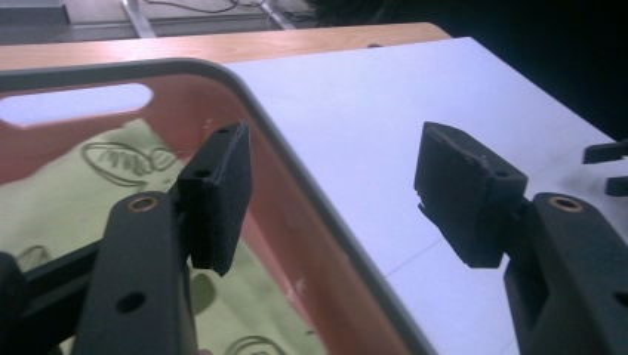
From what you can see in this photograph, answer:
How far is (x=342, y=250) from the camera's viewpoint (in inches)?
6.67

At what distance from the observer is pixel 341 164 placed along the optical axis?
32.9cm

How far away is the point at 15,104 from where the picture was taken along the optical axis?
26.2 centimetres

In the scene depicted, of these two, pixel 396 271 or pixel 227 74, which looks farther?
pixel 396 271

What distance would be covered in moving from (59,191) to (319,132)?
23.2 cm

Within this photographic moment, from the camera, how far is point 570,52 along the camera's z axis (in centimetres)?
88.8

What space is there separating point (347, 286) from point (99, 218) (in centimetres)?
15.3

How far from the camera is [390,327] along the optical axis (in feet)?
0.50

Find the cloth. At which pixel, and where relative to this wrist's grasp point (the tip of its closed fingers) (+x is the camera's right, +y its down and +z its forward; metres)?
(67, 198), offset (-0.156, 0.018, 0.087)

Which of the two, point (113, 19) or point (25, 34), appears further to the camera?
point (113, 19)

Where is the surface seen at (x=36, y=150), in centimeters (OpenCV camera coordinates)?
(-17.9, -1.8, 20.5)

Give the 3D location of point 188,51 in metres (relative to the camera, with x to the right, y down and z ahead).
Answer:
(-0.163, -0.165, 0.416)

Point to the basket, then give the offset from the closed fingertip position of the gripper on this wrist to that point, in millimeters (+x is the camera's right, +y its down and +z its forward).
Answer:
[311,215], offset (-6, 26, 78)

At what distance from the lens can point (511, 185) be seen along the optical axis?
77mm

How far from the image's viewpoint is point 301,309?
217 millimetres

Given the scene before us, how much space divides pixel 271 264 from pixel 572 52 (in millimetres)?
1075

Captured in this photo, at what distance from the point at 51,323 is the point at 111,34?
1.68 meters

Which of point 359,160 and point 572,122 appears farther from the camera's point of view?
point 572,122

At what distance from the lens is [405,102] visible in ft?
1.44
